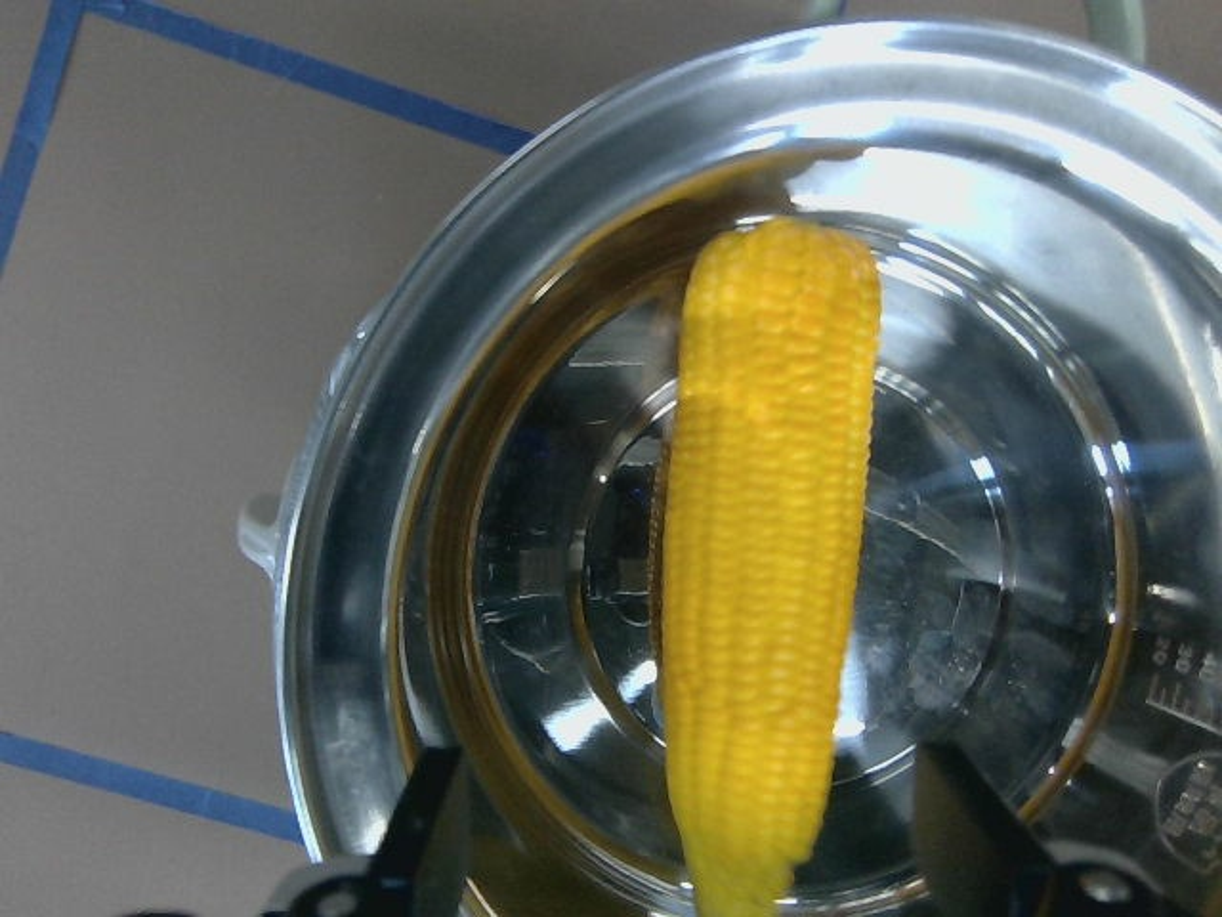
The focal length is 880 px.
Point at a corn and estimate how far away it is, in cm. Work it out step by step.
Location: (778, 342)
Opposite edges: (663, 559), (855, 576)
Span in pixels = √((855 - 663)² + (576 - 559)²) = 193 px
Real span ≈ 4.3 cm
Depth = focal length × real span / span in pixels = 880 × 4.3 / 193 = 19.6 cm
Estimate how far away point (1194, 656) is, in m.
0.232
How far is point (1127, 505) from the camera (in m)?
0.239
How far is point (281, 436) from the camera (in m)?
0.292
